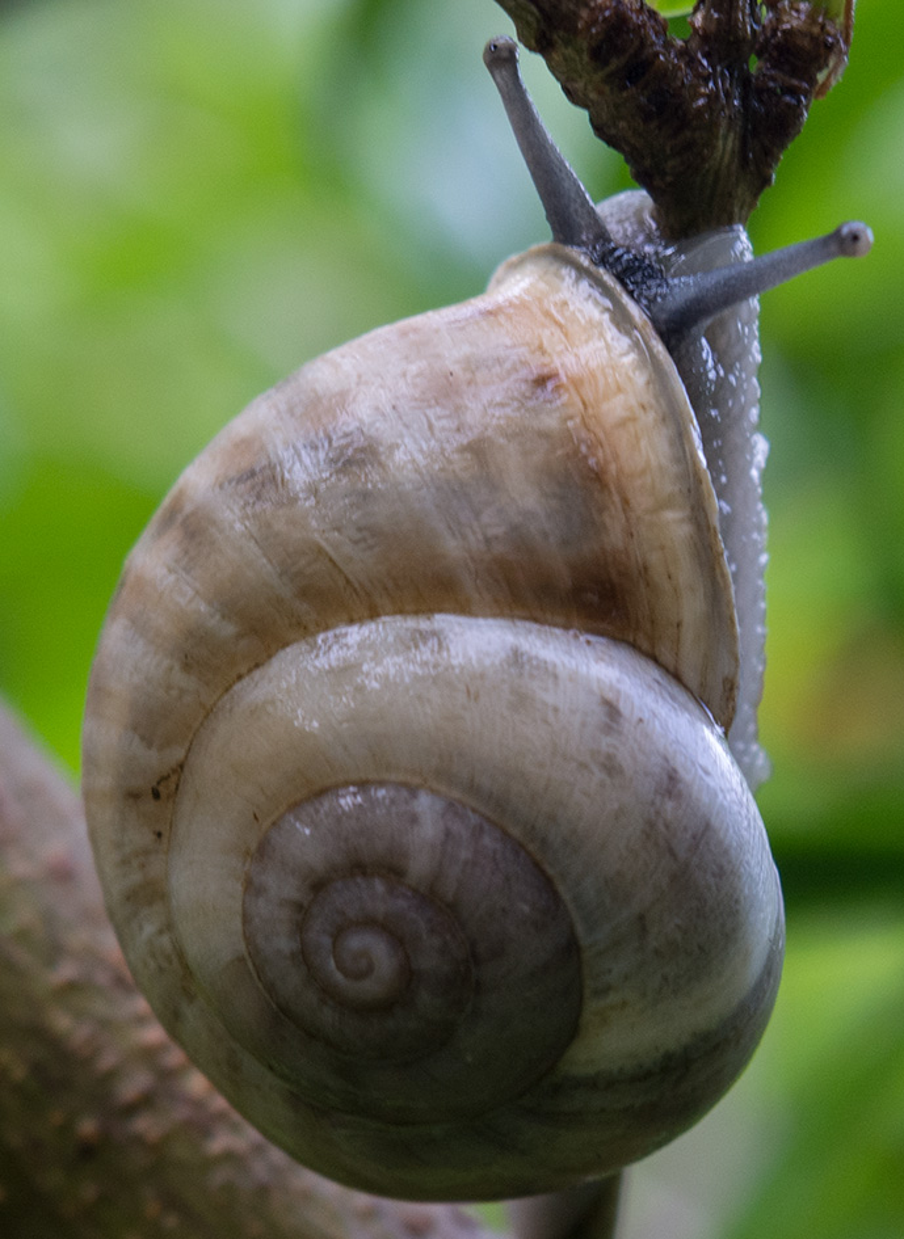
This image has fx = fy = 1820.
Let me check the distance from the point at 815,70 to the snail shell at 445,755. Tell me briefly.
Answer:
Straight line: 1.7 cm.
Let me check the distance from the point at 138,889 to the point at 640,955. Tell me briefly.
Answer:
Straight line: 1.1 cm.
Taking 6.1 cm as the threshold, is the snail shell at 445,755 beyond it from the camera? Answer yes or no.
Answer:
no
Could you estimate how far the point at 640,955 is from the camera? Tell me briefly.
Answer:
About 3.6 cm.
